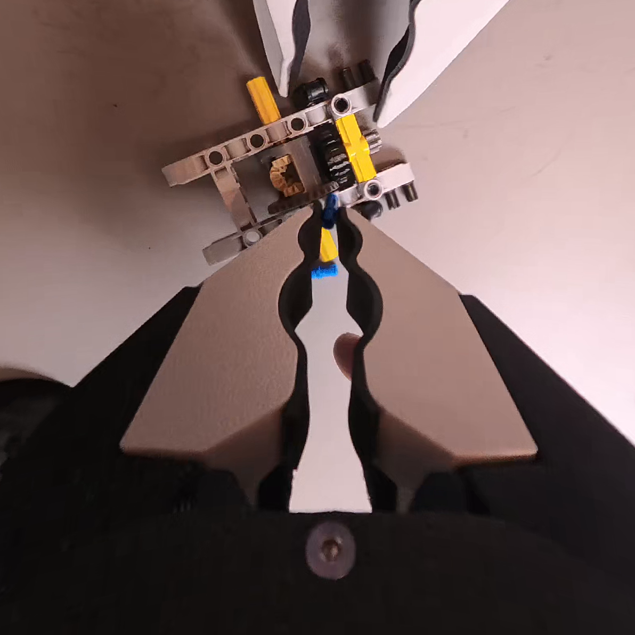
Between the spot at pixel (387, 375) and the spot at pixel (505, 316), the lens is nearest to the spot at pixel (387, 375).
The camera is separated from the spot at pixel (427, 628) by 49 millimetres.
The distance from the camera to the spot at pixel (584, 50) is 138 millimetres.
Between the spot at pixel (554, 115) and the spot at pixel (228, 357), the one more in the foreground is the spot at pixel (228, 357).
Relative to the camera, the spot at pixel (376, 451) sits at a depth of 80 millimetres.
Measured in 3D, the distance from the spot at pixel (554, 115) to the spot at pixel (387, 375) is 137 millimetres.
